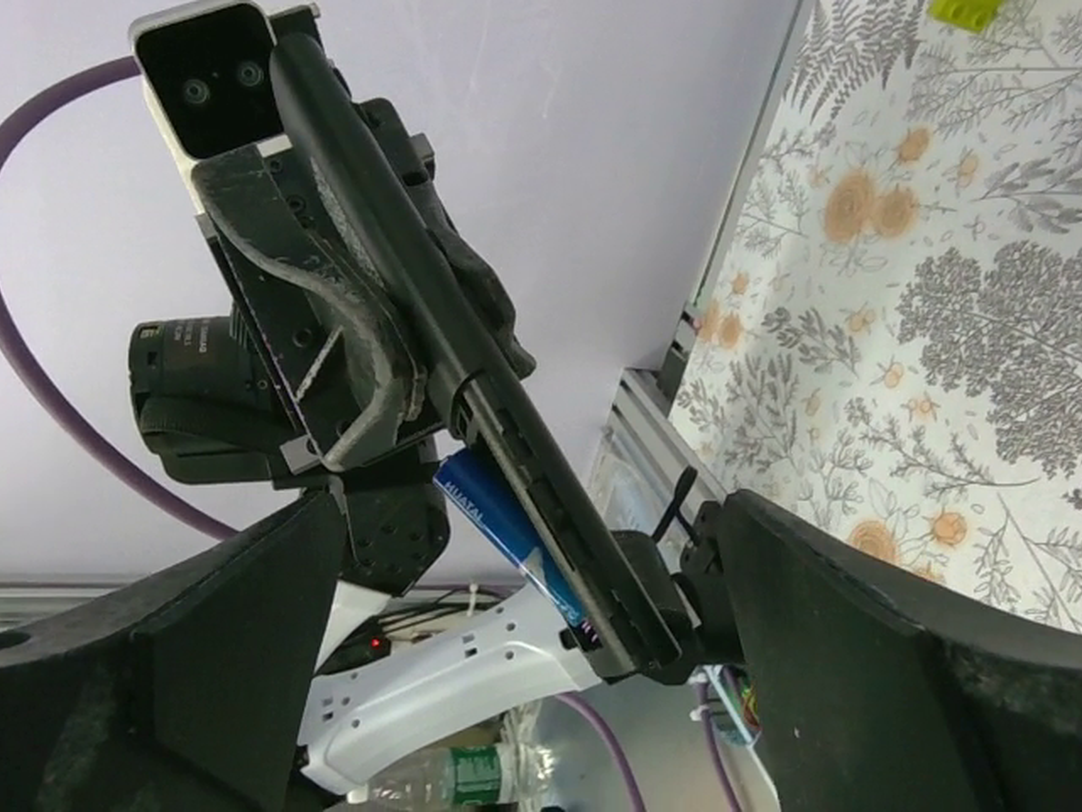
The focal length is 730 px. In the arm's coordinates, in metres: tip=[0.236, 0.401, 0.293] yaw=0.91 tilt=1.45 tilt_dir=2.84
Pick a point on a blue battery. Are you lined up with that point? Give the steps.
Blue battery: pixel (496, 508)
Going straight down, the gripper lands at: (530, 504)
Offset right in the image ≈ 0.001 m
Offset up in the image ≈ -0.002 m
Image right, in the arm's axes = (cos(yaw), sin(yaw)) = (cos(0.91), sin(0.91)) = (0.614, 0.790)
Image up, in the arm's axes = (-sin(yaw), cos(yaw)) = (-0.790, 0.614)
Move = offset right · image right + offset up · image up = 0.001 · (0.614, 0.790) + (-0.002) · (-0.790, 0.614) = (0.002, 0.000) m
Goal = tip + move = (0.236, 0.401) + (0.002, 0.000) = (0.238, 0.401) m
Distance to move = √(0.002² + 0.000²) = 0.002 m
Lined up (within 0.02 m)? 0.002 < 0.02, so yes
